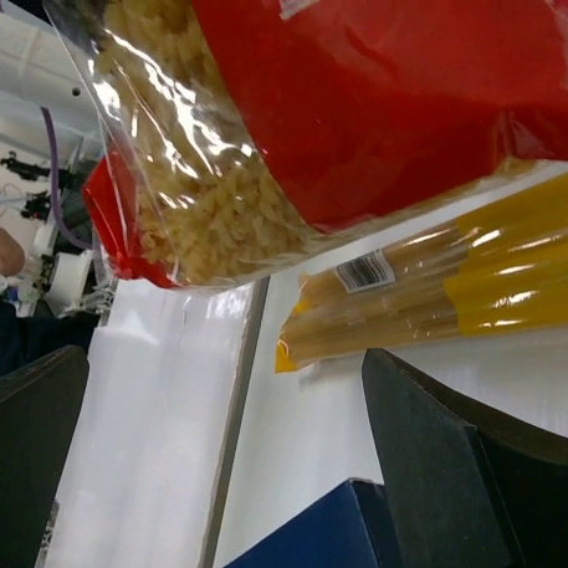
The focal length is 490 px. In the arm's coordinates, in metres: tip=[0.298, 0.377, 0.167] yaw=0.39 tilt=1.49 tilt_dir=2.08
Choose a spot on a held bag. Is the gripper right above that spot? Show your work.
Held bag: pixel (331, 100)
Going straight down, the gripper lands at: (500, 436)
Offset right in the image ≈ 0.062 m (measured in the arm's xy plane; from this camera angle, the point appears left of the landing spot)
Offset up in the image ≈ 0.047 m
Image right, in the arm's axes = (cos(yaw), sin(yaw)) = (cos(0.39), sin(0.39)) = (0.925, 0.380)
Image up, in the arm's axes = (-sin(yaw), cos(yaw)) = (-0.380, 0.925)
Move = offset right · image right + offset up · image up = 0.062 · (0.925, 0.380) + 0.047 · (-0.380, 0.925) = (0.039, 0.067) m
Goal = tip + move = (0.298, 0.377) + (0.039, 0.067) = (0.337, 0.444) m
Length of the move = √(0.039² + 0.067²) = 0.078 m
Lined up (within 0.02 m)? 0.078 ≥ 0.02, so no
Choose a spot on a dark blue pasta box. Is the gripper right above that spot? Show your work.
Dark blue pasta box: pixel (318, 547)
Going straight down, the gripper lands at: (500, 436)
Offset right in the image ≈ -0.047 m
Offset up in the image ≈ -0.047 m
Image right, in the arm's axes = (cos(yaw), sin(yaw)) = (cos(0.39), sin(0.39)) = (0.925, 0.380)
Image up, in the arm's axes = (-sin(yaw), cos(yaw)) = (-0.380, 0.925)
Move = offset right · image right + offset up · image up = -0.047 · (0.925, 0.380) + (-0.047) · (-0.380, 0.925) = (-0.026, -0.061) m
Goal = tip + move = (0.298, 0.377) + (-0.026, -0.061) = (0.272, 0.316) m
Length of the move = √((-0.026)² + (-0.061)²) = 0.066 m
Lined up (within 0.02 m)? 0.066 ≥ 0.02, so no
